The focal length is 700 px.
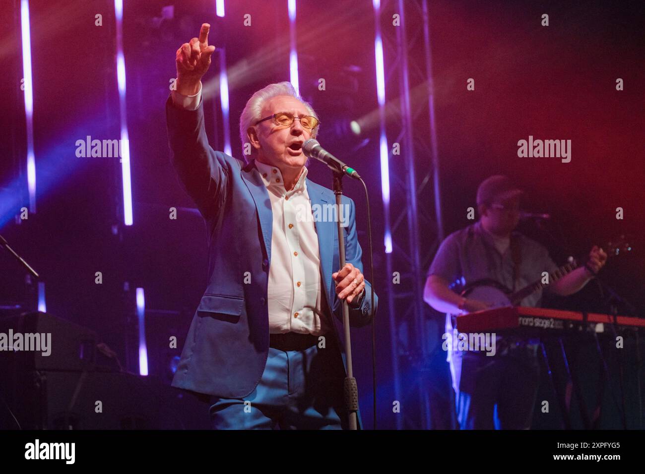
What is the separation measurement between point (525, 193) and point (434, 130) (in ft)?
2.39

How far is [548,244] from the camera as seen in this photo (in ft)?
14.9

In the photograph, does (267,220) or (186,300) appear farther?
(186,300)

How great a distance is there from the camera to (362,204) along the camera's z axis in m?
4.95

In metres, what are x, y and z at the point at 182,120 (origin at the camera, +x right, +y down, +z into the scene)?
(-0.51, -0.42, 2.55)

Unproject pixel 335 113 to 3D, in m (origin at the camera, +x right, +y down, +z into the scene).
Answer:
(0.09, -0.82, 4.65)

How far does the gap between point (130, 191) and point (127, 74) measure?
689mm

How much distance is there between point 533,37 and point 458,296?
6.09 ft

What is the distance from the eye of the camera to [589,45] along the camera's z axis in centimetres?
478

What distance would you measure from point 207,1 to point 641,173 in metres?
3.04

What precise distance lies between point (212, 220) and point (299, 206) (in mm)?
362

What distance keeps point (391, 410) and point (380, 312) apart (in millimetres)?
628

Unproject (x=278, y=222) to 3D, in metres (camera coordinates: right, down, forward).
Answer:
(-0.18, -0.06, 2.80)

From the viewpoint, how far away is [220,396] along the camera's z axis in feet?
8.27

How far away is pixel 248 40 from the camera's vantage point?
443 cm

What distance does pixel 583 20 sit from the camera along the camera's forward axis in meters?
4.76

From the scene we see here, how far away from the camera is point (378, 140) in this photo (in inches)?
180

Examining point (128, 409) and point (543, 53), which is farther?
point (543, 53)

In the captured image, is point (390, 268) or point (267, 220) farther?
point (390, 268)

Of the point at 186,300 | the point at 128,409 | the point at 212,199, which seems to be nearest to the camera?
the point at 212,199

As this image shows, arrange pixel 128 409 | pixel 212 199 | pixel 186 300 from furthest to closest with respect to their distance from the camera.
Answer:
pixel 186 300 > pixel 128 409 > pixel 212 199

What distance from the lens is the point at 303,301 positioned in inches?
105

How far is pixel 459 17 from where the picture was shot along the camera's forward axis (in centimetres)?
467
